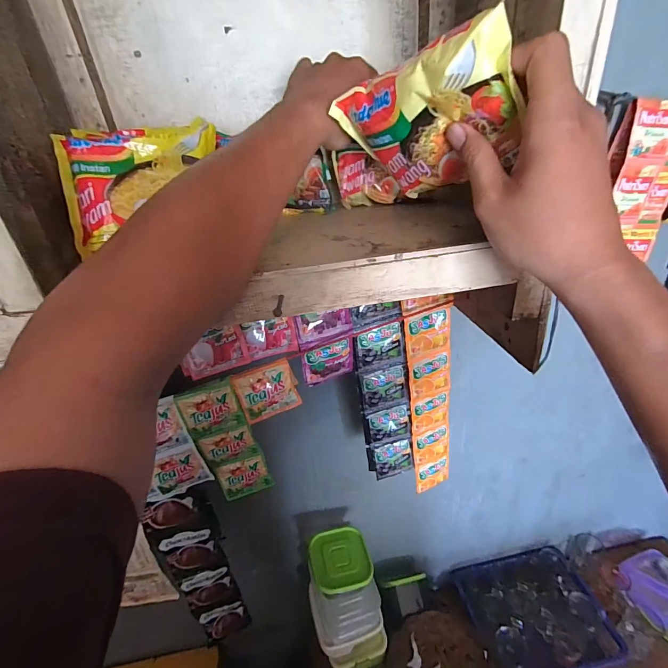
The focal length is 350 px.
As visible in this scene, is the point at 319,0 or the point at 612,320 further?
the point at 319,0

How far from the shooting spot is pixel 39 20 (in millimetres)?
330

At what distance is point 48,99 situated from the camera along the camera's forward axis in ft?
1.09

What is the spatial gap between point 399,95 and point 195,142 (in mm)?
189

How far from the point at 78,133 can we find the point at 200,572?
68.0 cm

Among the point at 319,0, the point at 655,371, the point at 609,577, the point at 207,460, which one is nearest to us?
the point at 655,371

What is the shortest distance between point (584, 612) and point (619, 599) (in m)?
0.11

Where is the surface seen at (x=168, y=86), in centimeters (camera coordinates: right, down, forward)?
(-18.7, -27.9, 39.5)

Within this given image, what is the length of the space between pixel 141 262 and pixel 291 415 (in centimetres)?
50.4

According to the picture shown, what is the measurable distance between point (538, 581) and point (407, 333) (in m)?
0.95

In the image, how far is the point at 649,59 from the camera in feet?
1.66

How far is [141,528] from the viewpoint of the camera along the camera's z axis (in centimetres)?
55.2

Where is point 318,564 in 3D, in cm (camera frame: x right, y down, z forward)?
(-3.2, 46.6, 70.8)

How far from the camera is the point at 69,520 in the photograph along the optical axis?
15.1 cm

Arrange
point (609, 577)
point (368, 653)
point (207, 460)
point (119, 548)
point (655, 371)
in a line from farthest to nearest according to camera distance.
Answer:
point (609, 577)
point (368, 653)
point (207, 460)
point (655, 371)
point (119, 548)

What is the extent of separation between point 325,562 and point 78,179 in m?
0.75

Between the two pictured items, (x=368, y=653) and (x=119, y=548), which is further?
(x=368, y=653)

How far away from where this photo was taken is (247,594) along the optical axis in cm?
85.2

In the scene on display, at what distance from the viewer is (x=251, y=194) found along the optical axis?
0.23m

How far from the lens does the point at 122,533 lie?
0.16 metres

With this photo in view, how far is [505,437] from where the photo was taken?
81.4cm

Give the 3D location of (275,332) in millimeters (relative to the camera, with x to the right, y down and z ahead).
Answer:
(-73, -2, 441)

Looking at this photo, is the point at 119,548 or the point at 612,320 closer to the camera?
the point at 119,548
